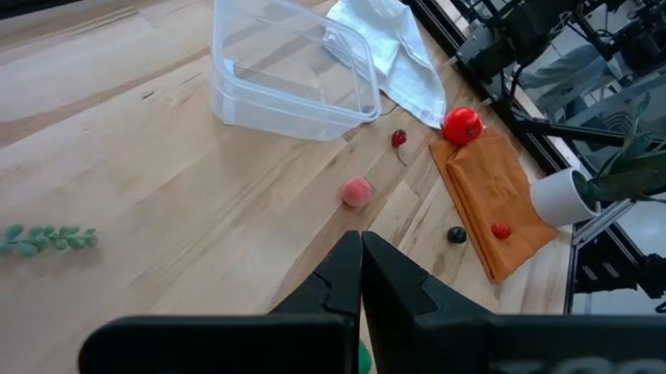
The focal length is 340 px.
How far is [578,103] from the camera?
2026 millimetres

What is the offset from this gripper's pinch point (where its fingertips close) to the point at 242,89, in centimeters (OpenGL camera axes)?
(-8.7, 10.3, -17.2)

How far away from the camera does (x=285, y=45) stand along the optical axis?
0.434 meters

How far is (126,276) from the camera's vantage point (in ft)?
0.840

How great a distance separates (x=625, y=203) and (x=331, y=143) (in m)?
0.617

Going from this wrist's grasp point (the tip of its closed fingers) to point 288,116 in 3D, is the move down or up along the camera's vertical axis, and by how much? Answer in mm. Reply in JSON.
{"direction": "up", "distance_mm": 92}

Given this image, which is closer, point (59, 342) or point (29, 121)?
point (59, 342)

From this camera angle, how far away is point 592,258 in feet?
2.509

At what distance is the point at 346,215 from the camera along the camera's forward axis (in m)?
0.388

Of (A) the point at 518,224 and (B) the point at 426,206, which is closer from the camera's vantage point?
(B) the point at 426,206

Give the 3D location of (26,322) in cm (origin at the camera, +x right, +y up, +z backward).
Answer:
(-20.2, -8.7, -21.9)

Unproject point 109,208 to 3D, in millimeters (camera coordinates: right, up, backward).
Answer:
(-180, -14, -267)

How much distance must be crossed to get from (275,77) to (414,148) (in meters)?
0.224

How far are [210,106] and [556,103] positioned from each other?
2300 millimetres

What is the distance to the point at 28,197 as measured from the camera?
24.2cm

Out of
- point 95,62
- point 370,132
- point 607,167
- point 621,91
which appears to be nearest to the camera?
point 95,62

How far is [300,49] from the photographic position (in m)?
0.445

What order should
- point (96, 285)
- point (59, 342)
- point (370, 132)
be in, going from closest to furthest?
point (59, 342), point (96, 285), point (370, 132)

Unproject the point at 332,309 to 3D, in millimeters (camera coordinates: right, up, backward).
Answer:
(0, -21, -59)

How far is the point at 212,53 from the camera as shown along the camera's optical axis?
28.3 cm

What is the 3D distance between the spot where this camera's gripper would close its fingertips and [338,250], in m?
0.023

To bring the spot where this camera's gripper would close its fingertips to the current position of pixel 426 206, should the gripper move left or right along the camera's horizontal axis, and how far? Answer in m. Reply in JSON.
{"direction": "right", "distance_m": 0.116}

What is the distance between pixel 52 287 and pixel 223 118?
194mm

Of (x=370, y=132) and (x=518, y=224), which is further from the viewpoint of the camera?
(x=518, y=224)

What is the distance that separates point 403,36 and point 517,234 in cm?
38.3

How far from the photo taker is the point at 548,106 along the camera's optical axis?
2065 mm

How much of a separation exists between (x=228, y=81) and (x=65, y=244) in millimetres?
171
